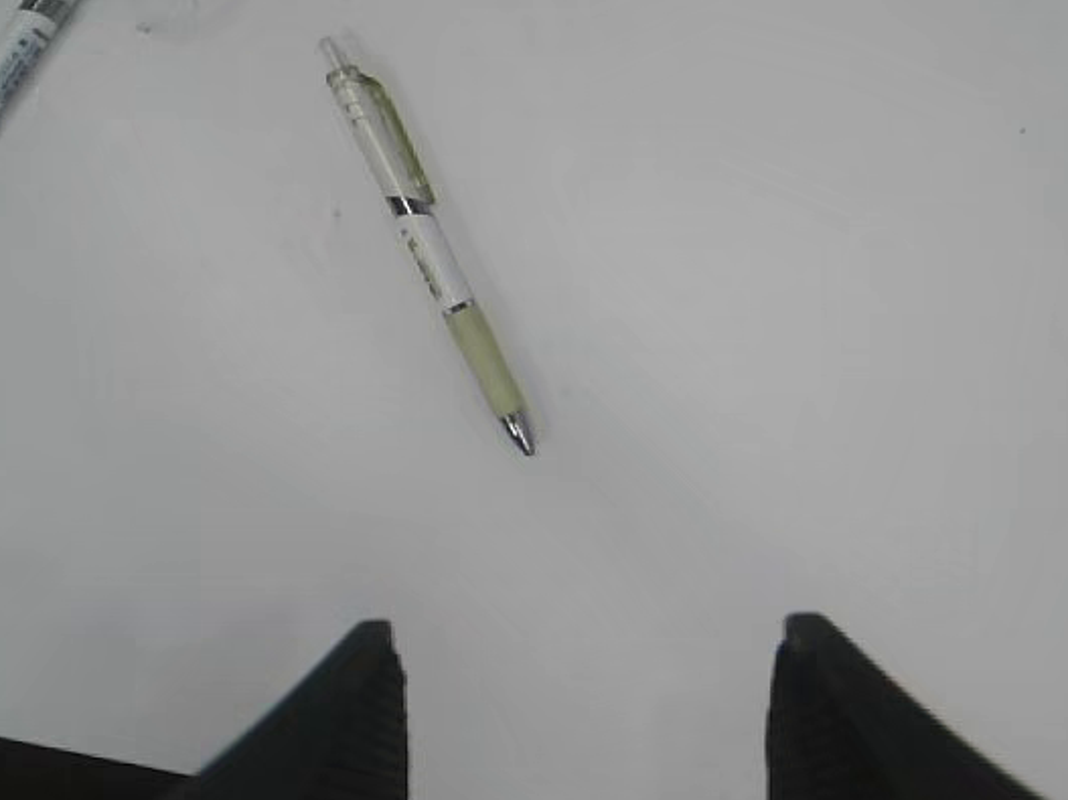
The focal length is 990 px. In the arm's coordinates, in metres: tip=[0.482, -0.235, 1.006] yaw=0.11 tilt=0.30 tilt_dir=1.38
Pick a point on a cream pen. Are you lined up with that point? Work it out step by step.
Cream pen: pixel (430, 242)
Going straight down, the gripper lands at: (513, 427)
Offset right in the image ≈ -0.025 m
Offset up in the image ≈ 0.061 m
Image right, in the arm's axes = (cos(yaw), sin(yaw)) = (cos(0.11), sin(0.11)) = (0.994, 0.110)
Image up, in the arm's axes = (-sin(yaw), cos(yaw)) = (-0.110, 0.994)
Move = offset right × image right + offset up × image up = -0.025 × (0.994, 0.110) + 0.061 × (-0.110, 0.994) = (-0.032, 0.058) m
New position = tip + move = (0.482, -0.235) + (-0.032, 0.058) = (0.450, -0.177) m
Length of the move = √((-0.032)² + 0.058²) = 0.066 m
Lined up (within 0.02 m)? 0.066 ≥ 0.02, so no
